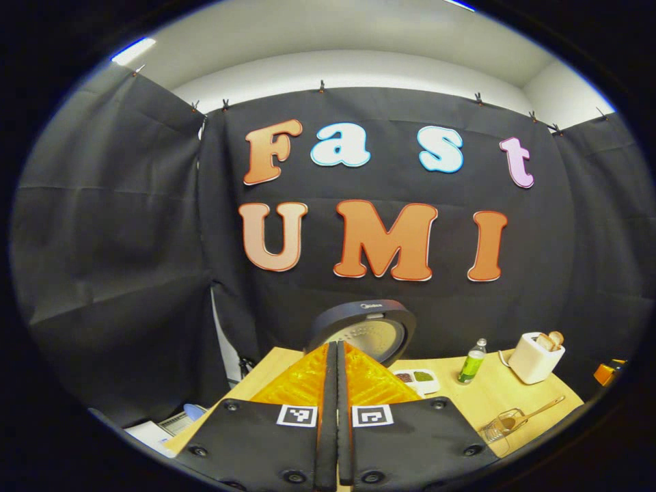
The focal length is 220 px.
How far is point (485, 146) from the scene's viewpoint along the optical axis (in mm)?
662

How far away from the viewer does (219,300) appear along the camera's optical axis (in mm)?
1004

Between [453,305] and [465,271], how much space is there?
6.39 inches

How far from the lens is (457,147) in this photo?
694 mm

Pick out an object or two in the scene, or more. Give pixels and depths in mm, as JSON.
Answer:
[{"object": "raised lid", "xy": [373, 329], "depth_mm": 387}]

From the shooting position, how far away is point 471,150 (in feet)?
2.23

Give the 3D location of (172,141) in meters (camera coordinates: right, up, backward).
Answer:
(-0.726, 0.557, -0.714)

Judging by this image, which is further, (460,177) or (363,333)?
(460,177)

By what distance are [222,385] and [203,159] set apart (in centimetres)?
143.8

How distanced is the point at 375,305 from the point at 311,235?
53.0 centimetres

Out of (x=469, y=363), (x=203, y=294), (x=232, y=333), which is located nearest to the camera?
(x=469, y=363)

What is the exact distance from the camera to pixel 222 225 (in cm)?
97.2

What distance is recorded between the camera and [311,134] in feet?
2.69

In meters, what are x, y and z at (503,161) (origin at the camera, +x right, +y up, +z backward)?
(0.754, 0.420, -0.647)

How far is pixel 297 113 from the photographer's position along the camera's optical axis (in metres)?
0.83

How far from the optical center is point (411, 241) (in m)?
0.75

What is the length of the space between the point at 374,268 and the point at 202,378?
1.07 meters

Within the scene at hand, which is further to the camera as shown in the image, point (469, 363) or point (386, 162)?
point (386, 162)
